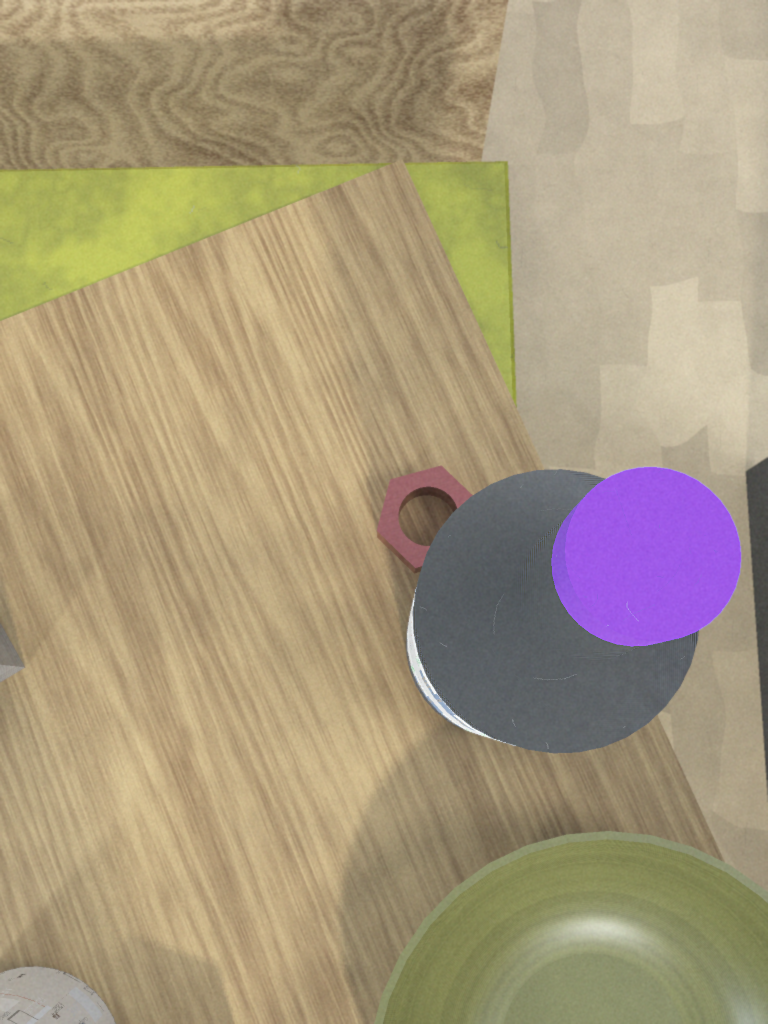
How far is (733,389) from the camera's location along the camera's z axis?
133.9 centimetres

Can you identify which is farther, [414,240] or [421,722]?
[414,240]

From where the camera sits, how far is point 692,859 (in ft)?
1.438

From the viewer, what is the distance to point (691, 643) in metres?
0.305

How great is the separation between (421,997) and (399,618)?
149 mm

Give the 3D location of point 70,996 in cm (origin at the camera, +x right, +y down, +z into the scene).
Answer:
(-12.0, 18.6, 45.0)

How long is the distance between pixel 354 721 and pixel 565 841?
10.3cm

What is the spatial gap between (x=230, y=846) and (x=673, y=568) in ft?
1.088

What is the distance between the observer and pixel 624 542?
20.1 cm

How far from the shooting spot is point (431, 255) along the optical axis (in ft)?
1.725

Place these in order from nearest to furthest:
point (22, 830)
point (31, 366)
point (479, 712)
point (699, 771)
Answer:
point (479, 712) → point (22, 830) → point (31, 366) → point (699, 771)

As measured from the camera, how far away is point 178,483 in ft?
1.671

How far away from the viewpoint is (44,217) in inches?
20.89

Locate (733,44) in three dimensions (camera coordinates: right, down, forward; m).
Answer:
(0.419, -0.561, 1.409)

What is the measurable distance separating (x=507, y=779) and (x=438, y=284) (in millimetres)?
217

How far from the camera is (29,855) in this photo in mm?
484

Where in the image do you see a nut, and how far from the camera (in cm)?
[401, 496], 48.7 cm

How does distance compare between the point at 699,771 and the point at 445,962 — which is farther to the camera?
the point at 699,771
